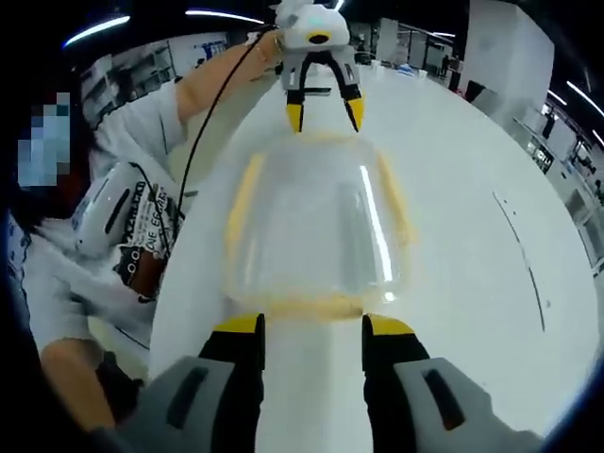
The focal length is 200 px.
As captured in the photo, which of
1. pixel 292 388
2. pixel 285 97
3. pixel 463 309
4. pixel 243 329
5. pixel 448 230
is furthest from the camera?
pixel 285 97

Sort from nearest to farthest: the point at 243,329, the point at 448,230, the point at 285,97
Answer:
the point at 243,329 < the point at 448,230 < the point at 285,97

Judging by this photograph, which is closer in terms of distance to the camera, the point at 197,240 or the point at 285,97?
the point at 197,240

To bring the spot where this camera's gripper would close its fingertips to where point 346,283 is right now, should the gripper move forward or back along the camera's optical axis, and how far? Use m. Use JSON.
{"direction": "forward", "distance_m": 0.074}

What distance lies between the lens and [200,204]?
283mm

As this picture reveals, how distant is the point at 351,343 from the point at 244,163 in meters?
0.33

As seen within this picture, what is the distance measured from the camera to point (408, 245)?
225 mm

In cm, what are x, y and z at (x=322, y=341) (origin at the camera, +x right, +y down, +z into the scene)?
(0.9, 10.5, 16.8)

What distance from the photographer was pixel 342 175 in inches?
11.96

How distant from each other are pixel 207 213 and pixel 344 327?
9.60 inches

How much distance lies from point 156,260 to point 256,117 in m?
0.44

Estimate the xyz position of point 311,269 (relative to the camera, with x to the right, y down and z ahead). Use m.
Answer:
(-0.001, 0.043, 0.213)

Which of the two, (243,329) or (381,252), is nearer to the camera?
(243,329)

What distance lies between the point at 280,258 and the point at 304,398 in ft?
0.51

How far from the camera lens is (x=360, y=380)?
5.55 inches

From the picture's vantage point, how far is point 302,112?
0.24 metres

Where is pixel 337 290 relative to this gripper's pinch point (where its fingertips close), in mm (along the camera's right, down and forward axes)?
(14, 7, 70)

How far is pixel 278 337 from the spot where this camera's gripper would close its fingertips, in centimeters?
7.8

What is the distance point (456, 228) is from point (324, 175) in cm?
22.0

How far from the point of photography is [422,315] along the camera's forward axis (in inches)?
6.84

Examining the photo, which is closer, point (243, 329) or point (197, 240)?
point (243, 329)

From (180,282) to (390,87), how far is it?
104.5 centimetres

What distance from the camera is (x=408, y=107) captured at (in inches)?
20.91

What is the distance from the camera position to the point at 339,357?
6.18 inches

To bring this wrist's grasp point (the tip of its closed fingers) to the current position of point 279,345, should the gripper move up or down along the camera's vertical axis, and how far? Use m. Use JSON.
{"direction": "down", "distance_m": 0.056}

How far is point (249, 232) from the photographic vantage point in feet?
0.80

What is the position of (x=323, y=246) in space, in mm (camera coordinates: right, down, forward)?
(12, 20, 230)
